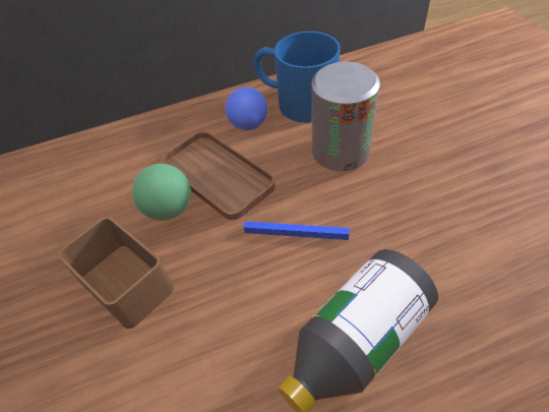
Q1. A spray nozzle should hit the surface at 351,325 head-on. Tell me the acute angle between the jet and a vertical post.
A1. 2 deg

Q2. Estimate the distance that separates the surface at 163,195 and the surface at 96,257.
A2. 10 centimetres

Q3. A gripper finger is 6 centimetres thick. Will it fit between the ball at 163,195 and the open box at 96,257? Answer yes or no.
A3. no

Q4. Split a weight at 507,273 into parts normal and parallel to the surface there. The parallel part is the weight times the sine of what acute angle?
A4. 0 deg

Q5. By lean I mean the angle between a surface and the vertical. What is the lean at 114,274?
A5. 90 deg

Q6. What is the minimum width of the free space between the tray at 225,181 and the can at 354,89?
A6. 6 centimetres

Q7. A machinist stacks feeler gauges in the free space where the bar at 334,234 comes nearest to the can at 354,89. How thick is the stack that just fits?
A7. 9 centimetres

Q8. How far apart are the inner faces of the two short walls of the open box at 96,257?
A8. 9 centimetres

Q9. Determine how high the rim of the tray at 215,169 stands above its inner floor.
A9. 1 centimetre

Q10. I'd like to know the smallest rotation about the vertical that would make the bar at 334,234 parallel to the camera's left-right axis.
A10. 8 deg

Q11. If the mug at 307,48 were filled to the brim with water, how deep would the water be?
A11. 8 centimetres

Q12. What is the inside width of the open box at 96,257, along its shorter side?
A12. 6 centimetres

